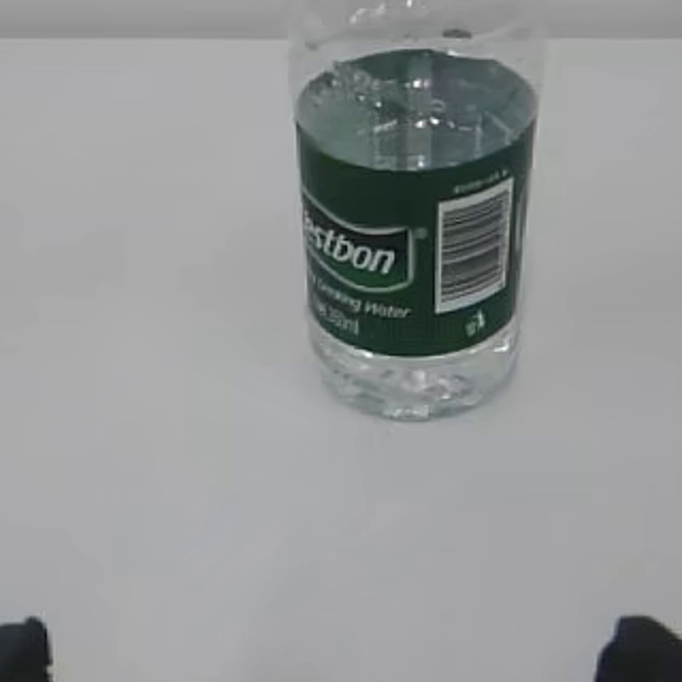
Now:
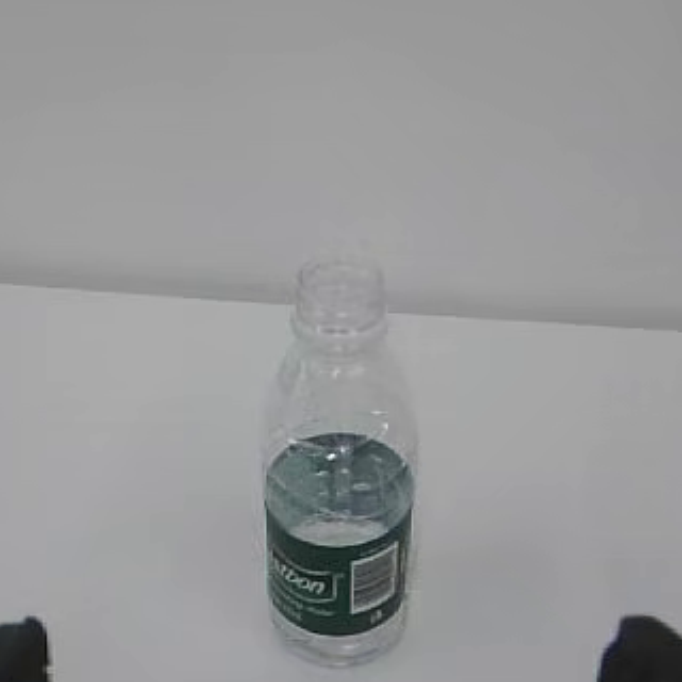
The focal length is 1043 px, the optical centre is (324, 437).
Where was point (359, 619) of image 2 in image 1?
[448, 324]
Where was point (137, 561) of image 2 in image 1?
[122, 304]
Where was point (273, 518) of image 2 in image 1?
[306, 136]
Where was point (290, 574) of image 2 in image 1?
[340, 244]
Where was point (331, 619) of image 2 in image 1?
[404, 323]
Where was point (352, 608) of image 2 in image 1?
[439, 301]
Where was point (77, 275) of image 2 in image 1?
[65, 26]
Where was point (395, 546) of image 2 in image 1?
[508, 187]
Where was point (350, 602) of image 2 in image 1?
[435, 287]
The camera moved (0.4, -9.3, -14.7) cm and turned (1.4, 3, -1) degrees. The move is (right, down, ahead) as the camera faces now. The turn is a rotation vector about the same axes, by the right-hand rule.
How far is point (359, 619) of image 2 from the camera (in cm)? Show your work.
In image 1: (448, 324)
Lens distortion: small
With the camera's turn undone = (448, 324) rotated by (-1.4, -3, 1) degrees = (394, 352)
Disparity in y = 352 - 619 = -267 px
Pixels from centre = 352 - 437 = -85 px
Depth = (focal length * move down - pixels from centre * move ahead) / disparity = (1043 * (-9.3) - (-85) * (-14.7)) / (-267) = (-9699.9 - 1249.5) / (-267) = -10949.4 / (-267) = 41.0 cm
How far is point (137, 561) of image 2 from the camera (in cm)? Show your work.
In image 1: (122, 304)
Lens distortion: small
With the camera's turn undone = (122, 304) rotated by (-1.4, -3, 1) degrees = (68, 324)
Disparity in y = 324 - 561 = -237 px
Pixels from centre = 324 - 437 = -113 px
Depth = (focal length * move down - pixels from centre * move ahead) / disparity = (1043 * (-9.3) - (-113) * (-14.7)) / (-237) = (-9699.9 - 1661.1) / (-237) = -11361 / (-237) = 47.9 cm
